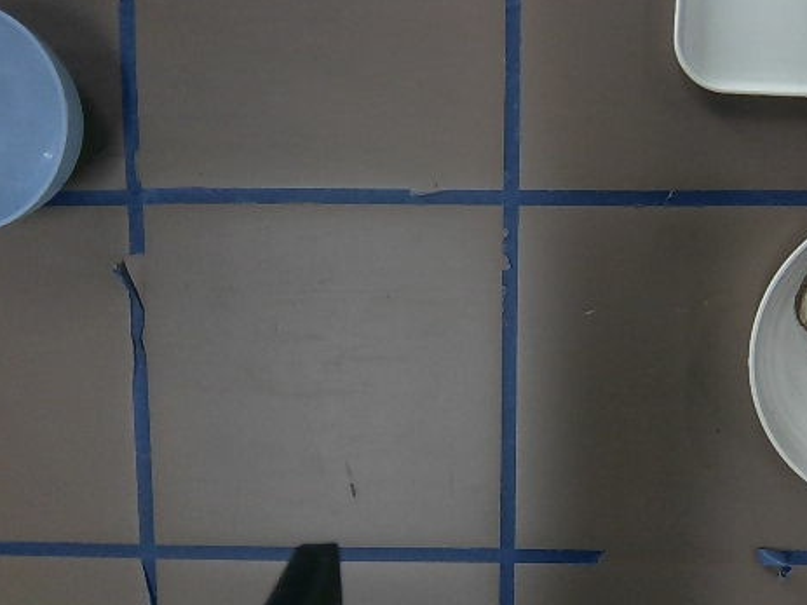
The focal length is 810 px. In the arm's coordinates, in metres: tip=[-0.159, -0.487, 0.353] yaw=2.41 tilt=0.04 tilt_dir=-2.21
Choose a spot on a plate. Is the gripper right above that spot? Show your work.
Plate: at (792, 429)
Going straight down, the gripper lands at: (543, 321)
Offset right in the image ≈ 0.157 m
Offset up in the image ≈ -0.070 m
Image right, in the arm's axes = (cos(yaw), sin(yaw)) = (cos(2.41), sin(2.41)) = (-0.744, 0.668)
Image up, in the arm's axes = (-sin(yaw), cos(yaw)) = (-0.668, -0.744)
Move = offset right × image right + offset up × image up = 0.157 × (-0.744, 0.668) + (-0.070) × (-0.668, -0.744) = (-0.070, 0.157) m
New position = tip + move = (-0.159, -0.487) + (-0.070, 0.157) = (-0.229, -0.330) m
Length of the move = √((-0.070)² + 0.157²) = 0.172 m
Lined up (within 0.02 m)? 0.172 ≥ 0.02, so no
